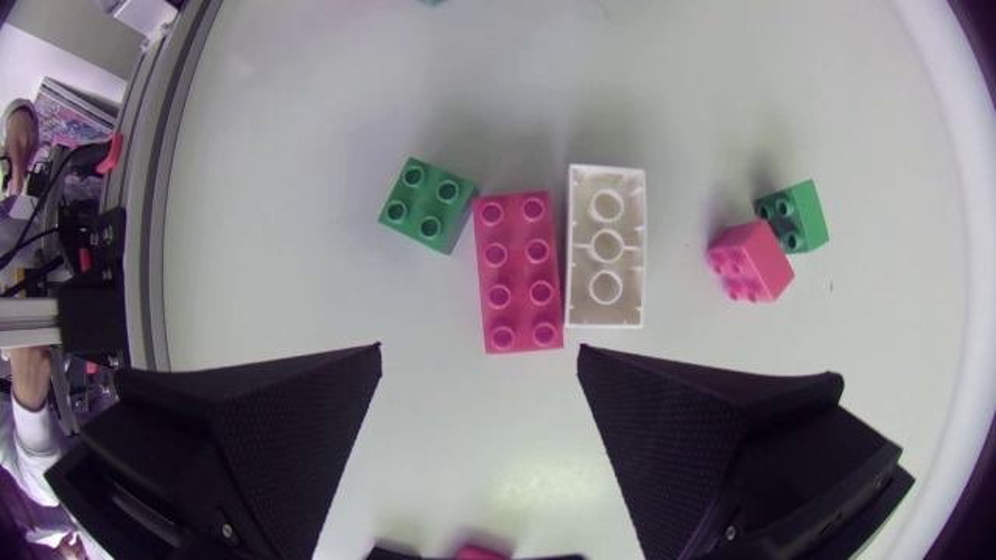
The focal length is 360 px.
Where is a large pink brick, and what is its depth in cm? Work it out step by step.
Location: (514, 217)
Endpoints: (511, 194), (525, 350)
Apparent size = √((525 − 511)² + (350 − 194)²) = 157 px
True size ≈ 6.2 cm
Depth = focal length × true size / apparent size = 360 × 6.2 / 157 = 14.2 cm
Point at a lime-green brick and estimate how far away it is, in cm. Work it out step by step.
Location: (427, 209)
Endpoints: (413, 238), (446, 171)
Apparent size = √((446 − 413)² + (238 − 171)²) = 75 px
True size ≈ 3.1 cm
Depth = focal length × true size / apparent size = 360 × 3.1 / 75 = 14.9 cm
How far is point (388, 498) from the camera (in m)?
0.158
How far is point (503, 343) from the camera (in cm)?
13.5
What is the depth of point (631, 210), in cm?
13.1
